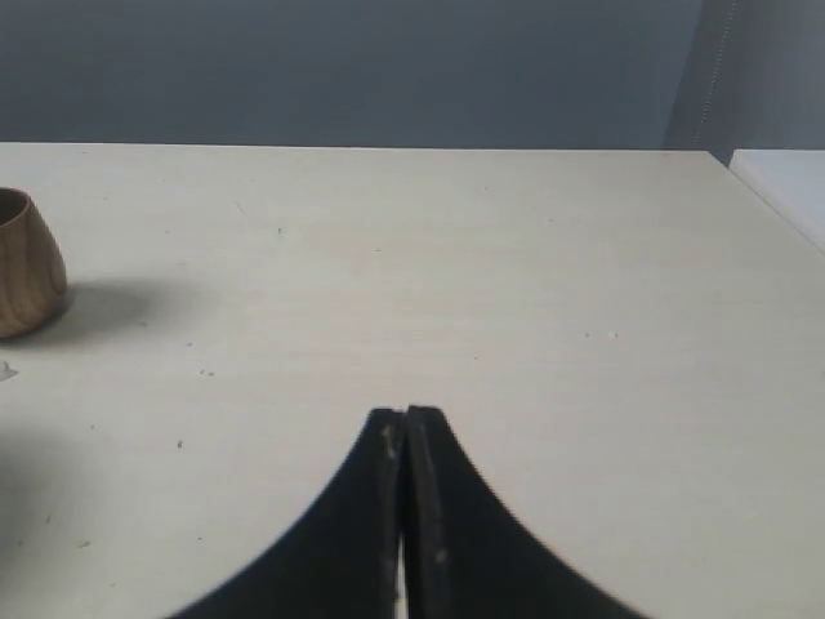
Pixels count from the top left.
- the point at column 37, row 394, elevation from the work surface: 0.0in
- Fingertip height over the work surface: 6.7in
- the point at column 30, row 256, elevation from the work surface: 2.2in
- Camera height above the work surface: 10.5in
